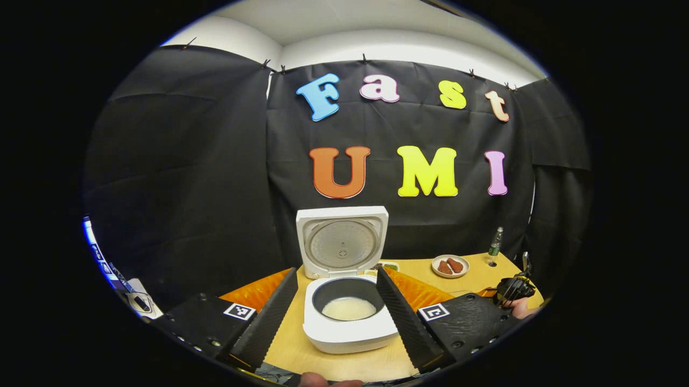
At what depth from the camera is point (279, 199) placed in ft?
2.976

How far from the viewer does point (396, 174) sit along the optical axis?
83.3 cm

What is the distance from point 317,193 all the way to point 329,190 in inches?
2.69

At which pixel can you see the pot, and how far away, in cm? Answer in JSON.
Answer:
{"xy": [349, 308], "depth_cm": 41.6}

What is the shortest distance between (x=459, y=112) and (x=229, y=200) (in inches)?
51.98

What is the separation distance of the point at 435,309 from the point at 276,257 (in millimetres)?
1017

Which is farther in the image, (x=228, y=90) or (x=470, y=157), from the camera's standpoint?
(x=470, y=157)

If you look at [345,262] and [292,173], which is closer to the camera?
[345,262]

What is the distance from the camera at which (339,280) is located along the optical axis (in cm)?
46.1

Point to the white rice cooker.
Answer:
(349, 336)

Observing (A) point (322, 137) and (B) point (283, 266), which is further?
(B) point (283, 266)

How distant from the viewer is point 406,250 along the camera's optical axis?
2.779ft

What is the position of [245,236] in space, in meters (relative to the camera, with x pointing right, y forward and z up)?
(-0.484, 0.736, -0.226)

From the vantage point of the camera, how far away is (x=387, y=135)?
811 millimetres

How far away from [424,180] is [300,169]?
2.150ft

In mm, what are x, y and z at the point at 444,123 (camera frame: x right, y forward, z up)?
(560, 743, 456)

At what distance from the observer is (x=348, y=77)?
766 millimetres

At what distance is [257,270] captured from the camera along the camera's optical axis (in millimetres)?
768

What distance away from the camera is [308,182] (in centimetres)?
88.8
